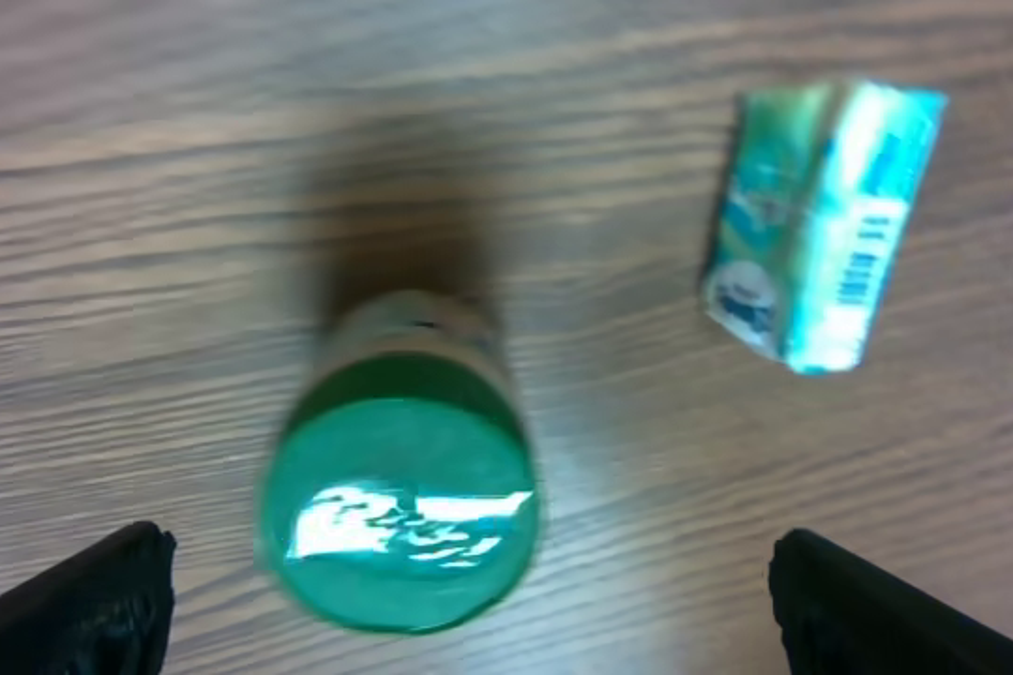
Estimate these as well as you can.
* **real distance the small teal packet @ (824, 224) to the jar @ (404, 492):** 126 millimetres
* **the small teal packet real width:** 53 millimetres
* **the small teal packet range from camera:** 157 millimetres
